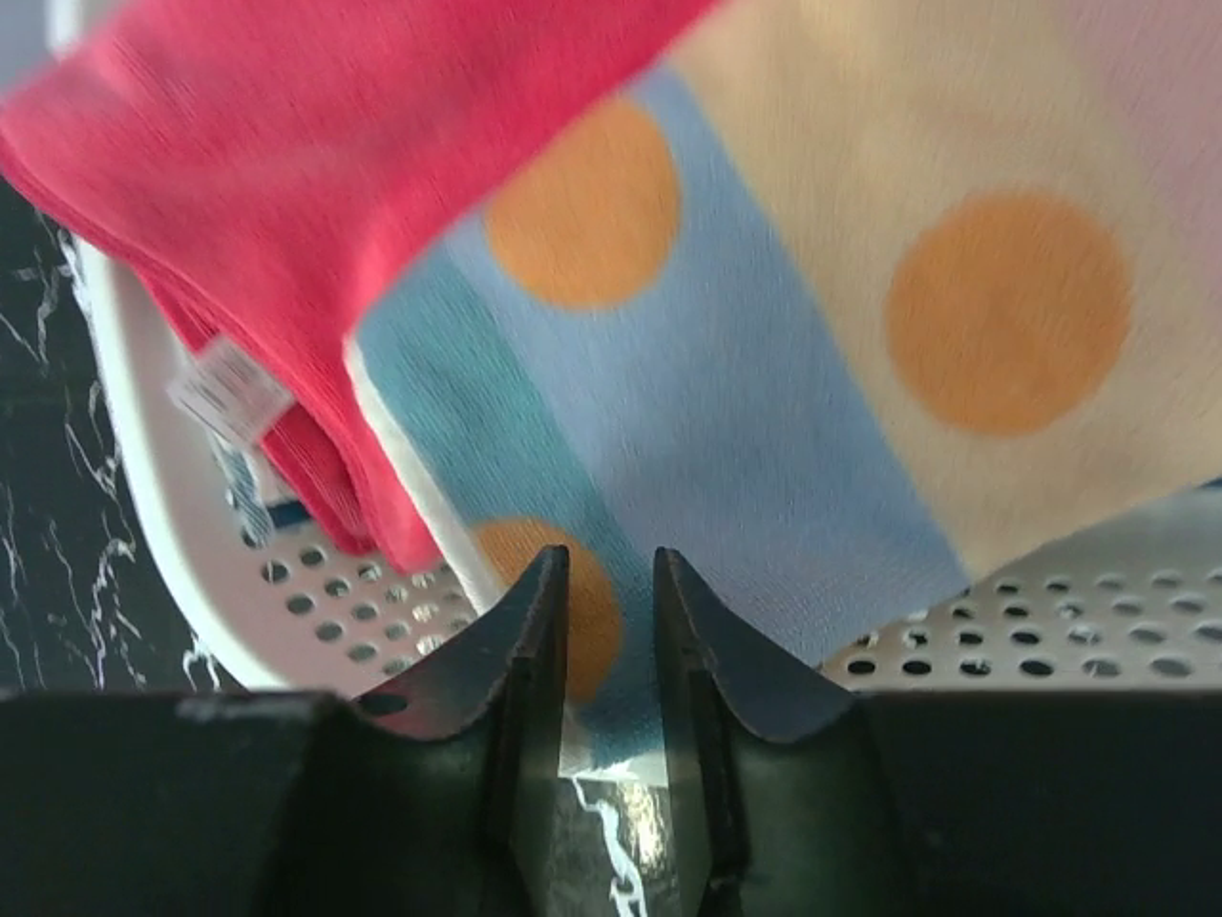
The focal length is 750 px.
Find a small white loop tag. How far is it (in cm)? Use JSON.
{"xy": [222, 390], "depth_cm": 19.7}
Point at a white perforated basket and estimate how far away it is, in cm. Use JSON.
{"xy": [1117, 606], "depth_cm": 16.5}
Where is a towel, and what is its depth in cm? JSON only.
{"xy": [842, 316], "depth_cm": 15.6}
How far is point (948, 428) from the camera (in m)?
0.15
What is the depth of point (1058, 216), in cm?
14.0
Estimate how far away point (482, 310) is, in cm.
16.5
